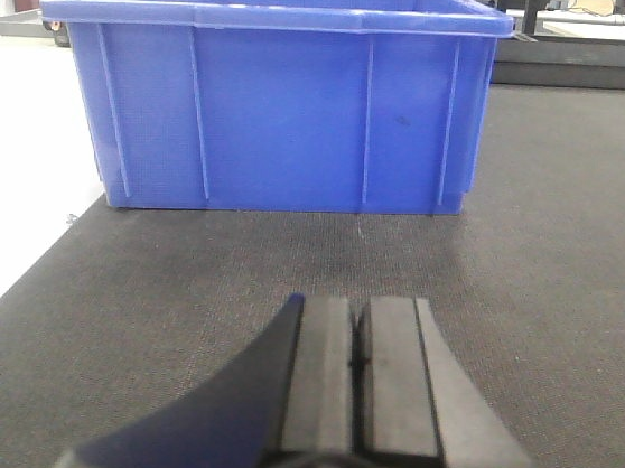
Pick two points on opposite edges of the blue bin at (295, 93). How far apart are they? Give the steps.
True size ~ 31.6 cm
Edges: (83, 89), (485, 98)
Size in pixels = sqrt((485 - 83)**2 + (98 - 89)**2) = 402 px
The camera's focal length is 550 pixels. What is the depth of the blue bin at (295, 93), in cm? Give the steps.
Distance = focal length * true size / size in pixels = 550 * 31.6 / 402 = 43.2 cm
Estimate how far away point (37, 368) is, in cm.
29.6
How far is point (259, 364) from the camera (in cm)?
8.8
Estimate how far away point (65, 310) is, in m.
0.345
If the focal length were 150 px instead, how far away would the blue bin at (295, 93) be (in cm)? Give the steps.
Distance = focal length * true size / size in pixels = 150 * 31.6 / 402 = 11.8 cm
